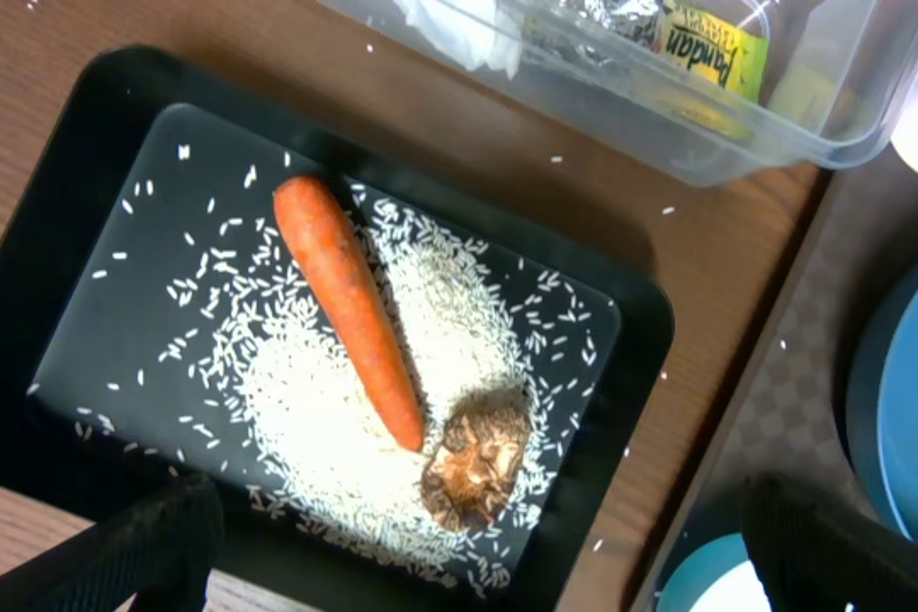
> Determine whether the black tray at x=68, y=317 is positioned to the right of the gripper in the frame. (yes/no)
No
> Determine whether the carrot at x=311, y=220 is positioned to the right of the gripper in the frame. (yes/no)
No
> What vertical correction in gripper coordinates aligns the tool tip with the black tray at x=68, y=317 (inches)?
1.8 inches down
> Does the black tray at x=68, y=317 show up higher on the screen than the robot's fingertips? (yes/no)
Yes
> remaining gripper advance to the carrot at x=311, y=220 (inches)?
6.3 inches
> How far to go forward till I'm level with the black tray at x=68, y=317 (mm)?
157 millimetres
